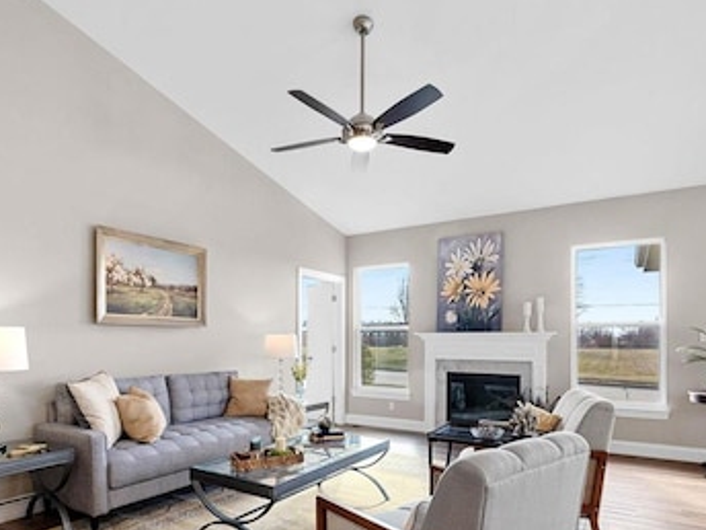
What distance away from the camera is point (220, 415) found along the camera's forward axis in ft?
15.7

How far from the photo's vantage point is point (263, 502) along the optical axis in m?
3.69

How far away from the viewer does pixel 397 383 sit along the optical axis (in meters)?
6.82

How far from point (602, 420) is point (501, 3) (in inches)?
106

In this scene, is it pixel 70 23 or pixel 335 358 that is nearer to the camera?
pixel 70 23

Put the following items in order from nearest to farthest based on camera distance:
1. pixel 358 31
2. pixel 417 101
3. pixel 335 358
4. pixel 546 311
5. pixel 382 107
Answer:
1. pixel 417 101
2. pixel 358 31
3. pixel 382 107
4. pixel 546 311
5. pixel 335 358

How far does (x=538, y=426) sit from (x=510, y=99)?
2.65 m

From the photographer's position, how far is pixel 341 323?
23.7 ft

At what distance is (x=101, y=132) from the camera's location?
4385 mm

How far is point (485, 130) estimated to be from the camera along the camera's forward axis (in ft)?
15.8

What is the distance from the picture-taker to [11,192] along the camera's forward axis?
374 centimetres

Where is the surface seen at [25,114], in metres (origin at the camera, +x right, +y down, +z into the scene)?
(-2.38, -1.06, 3.89)

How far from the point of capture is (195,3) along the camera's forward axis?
3.95m

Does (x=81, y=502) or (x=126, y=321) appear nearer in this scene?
(x=81, y=502)

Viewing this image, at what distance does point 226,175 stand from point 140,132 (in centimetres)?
102

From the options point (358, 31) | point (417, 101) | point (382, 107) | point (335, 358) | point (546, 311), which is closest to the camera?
point (417, 101)

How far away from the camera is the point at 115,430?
3.53 m

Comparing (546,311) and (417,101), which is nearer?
(417,101)

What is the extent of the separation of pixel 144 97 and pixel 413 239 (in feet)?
11.7

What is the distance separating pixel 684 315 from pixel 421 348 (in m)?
2.94

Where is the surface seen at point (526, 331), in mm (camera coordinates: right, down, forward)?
(1980, 799, 5777)

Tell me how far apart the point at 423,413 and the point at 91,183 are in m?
4.60

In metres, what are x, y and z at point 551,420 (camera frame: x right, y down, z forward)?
(1.33, 1.05, 3.31)
